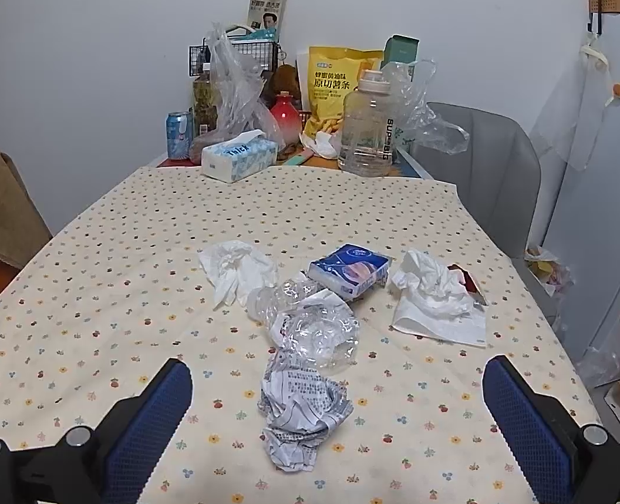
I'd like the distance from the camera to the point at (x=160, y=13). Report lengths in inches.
It's roughly 37.6 inches from the lens.
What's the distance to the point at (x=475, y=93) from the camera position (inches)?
Maybe 42.5 inches.
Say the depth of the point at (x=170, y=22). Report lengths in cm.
97.2 centimetres, roughly.
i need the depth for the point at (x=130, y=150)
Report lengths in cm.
Around 118.8 centimetres.
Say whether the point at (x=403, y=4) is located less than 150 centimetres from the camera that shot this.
yep
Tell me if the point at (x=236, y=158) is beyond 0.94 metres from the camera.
nope
